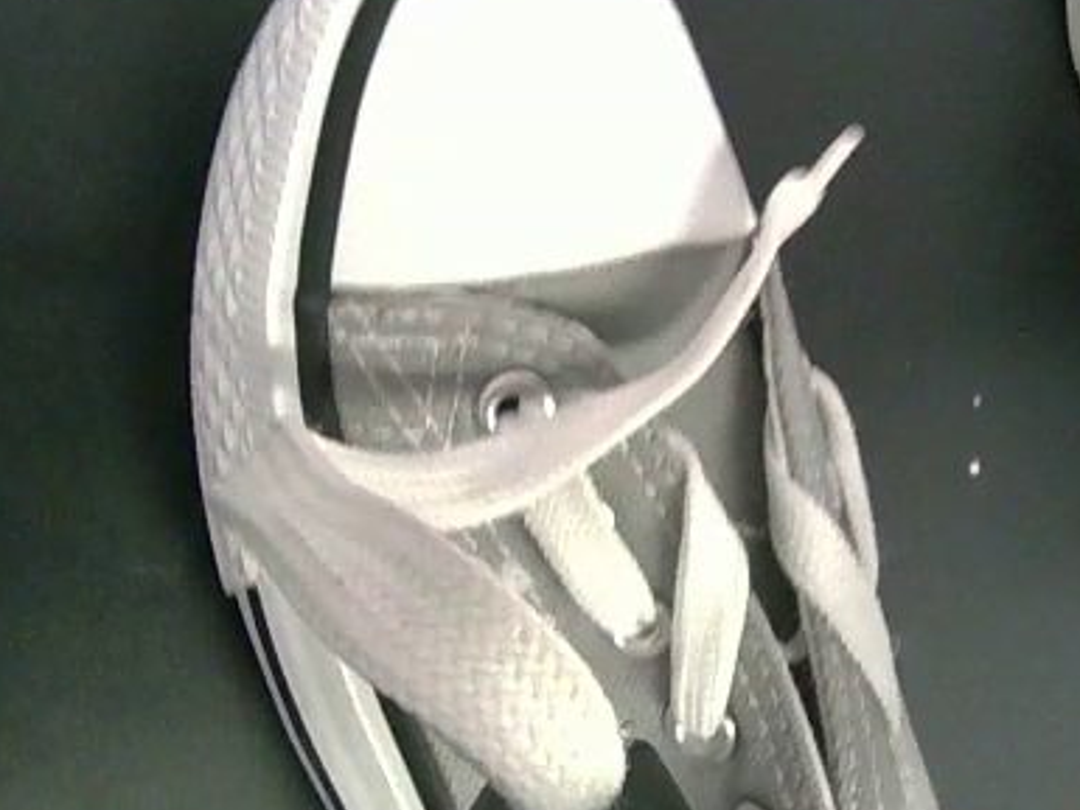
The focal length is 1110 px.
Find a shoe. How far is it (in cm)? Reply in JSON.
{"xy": [534, 489], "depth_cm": 12.3}
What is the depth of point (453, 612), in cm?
8.3
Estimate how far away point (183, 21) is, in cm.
15.2
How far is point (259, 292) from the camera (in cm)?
12.7
